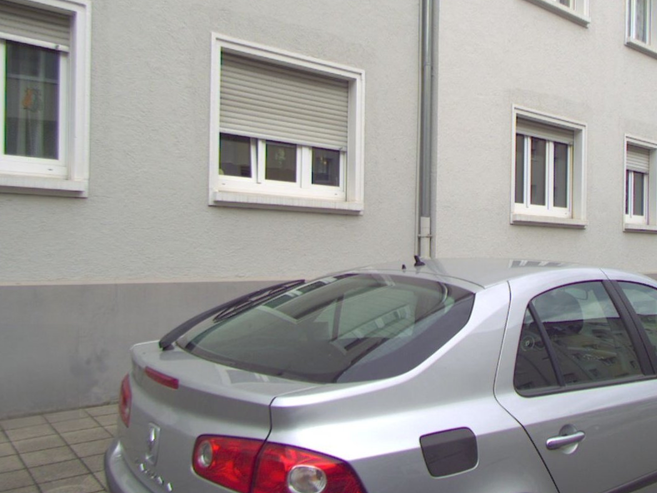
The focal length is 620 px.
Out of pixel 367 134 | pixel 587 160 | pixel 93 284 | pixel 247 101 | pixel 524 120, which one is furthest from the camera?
pixel 587 160

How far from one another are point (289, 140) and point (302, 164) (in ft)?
1.03

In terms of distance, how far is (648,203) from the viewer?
10.8 metres

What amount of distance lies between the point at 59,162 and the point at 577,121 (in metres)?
7.23

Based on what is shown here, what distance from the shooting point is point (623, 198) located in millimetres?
9967

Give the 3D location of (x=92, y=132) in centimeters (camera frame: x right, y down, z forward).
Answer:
(-198, -93, 558)

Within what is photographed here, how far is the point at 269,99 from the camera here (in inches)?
263

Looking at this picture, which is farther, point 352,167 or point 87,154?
point 352,167

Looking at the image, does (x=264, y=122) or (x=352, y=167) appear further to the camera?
(x=352, y=167)

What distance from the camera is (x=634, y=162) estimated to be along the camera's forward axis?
34.3 ft

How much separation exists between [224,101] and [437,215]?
2.87 meters

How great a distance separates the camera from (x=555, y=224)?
8915 millimetres

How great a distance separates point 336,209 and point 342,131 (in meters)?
0.92

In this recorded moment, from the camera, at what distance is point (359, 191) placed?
7185mm

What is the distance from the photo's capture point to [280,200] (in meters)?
6.51

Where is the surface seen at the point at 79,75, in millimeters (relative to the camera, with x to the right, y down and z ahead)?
(-2086, -1391, 5544)

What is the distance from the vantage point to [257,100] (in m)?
6.63

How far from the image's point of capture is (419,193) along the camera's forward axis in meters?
7.67

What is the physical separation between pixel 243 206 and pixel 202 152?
65cm

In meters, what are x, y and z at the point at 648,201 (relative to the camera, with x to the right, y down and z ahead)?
(5.90, -0.81, 10.85)

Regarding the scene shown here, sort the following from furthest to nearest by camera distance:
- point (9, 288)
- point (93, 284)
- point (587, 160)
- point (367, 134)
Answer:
point (587, 160) → point (367, 134) → point (93, 284) → point (9, 288)

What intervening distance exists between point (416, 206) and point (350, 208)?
1.06 m

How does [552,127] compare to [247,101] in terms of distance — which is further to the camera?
[552,127]
